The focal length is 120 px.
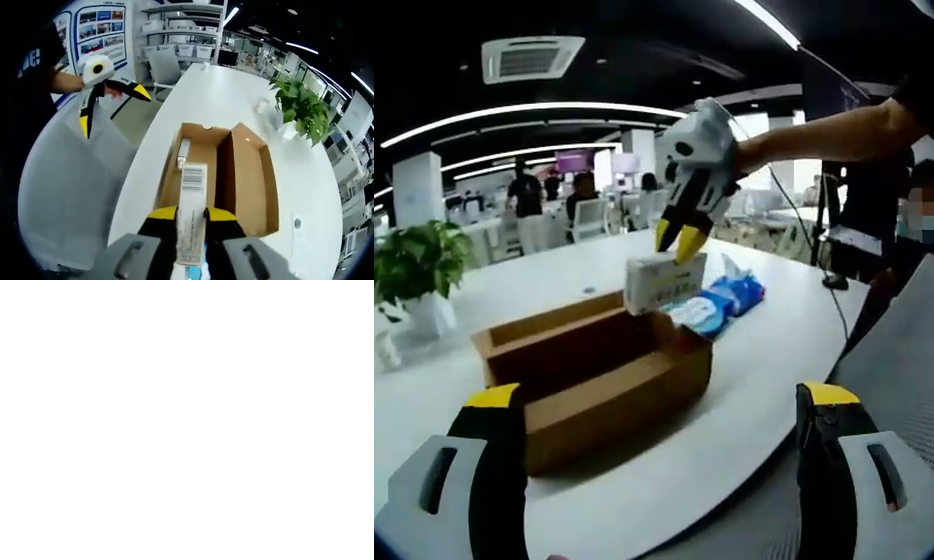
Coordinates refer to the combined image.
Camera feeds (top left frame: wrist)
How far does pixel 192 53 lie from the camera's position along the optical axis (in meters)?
1.722

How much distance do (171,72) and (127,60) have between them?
113.5 cm

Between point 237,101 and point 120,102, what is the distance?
1.910m

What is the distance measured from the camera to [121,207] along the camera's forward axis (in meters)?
0.275

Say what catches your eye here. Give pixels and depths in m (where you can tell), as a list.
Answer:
- open box [237,181]: 0.262 m
- plant [302,104]

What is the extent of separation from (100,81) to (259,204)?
51.2 centimetres

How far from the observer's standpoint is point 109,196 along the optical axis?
286 millimetres

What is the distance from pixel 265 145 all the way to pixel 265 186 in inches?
6.07

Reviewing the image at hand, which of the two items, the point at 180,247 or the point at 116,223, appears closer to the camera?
the point at 180,247

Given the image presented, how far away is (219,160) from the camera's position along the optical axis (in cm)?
39.3

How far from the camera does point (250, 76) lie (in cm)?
119.6

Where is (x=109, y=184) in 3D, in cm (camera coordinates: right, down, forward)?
(-24.6, 10.2, 29.1)

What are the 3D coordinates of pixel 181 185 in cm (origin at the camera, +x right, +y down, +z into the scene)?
(-1.1, 3.7, 12.2)

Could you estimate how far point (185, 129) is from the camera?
38.1cm

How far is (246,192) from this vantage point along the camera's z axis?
0.264 meters

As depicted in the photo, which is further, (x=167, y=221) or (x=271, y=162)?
(x=271, y=162)

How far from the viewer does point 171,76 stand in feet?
3.921

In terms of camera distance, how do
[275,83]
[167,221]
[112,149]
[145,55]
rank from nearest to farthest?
[167,221], [112,149], [275,83], [145,55]
